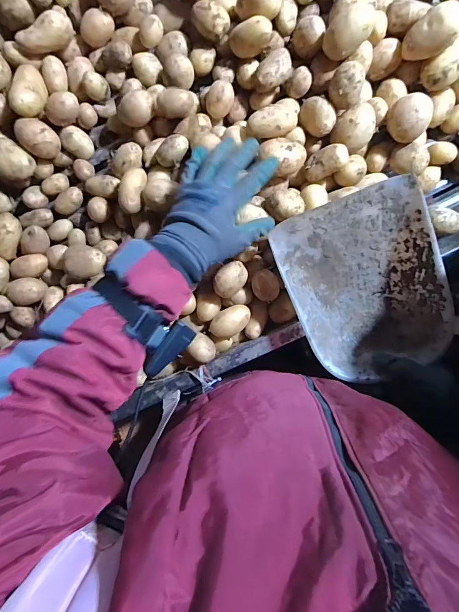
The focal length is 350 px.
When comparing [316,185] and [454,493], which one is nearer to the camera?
[454,493]

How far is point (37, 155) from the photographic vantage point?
1.640ft

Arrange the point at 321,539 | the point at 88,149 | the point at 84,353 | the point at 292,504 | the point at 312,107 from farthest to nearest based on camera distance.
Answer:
the point at 88,149
the point at 312,107
the point at 84,353
the point at 292,504
the point at 321,539

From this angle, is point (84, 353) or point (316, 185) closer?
point (84, 353)

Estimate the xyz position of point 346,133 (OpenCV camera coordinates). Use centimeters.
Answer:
(15.5, -22.8, 46.1)

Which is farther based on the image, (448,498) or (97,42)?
(97,42)

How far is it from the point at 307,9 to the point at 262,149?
0.202 m

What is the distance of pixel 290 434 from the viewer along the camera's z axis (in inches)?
11.52

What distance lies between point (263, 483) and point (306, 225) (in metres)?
0.325

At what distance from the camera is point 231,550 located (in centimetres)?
19.1

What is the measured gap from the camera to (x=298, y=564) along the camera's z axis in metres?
0.187

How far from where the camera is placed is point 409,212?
0.428 metres

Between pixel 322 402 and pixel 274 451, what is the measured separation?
4.61 inches

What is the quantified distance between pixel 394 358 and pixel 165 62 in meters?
0.516

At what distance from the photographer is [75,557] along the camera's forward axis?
212mm

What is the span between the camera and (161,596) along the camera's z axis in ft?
0.568

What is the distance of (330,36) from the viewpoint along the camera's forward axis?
0.434m

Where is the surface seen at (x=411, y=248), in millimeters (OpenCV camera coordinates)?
(234, -73, 447)

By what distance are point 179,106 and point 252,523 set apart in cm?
48.8

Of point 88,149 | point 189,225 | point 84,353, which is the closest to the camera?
point 84,353

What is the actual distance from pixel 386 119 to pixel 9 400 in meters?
0.550

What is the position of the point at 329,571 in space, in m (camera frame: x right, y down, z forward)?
(0.051, 0.136, 0.178)

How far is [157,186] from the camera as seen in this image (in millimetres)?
471
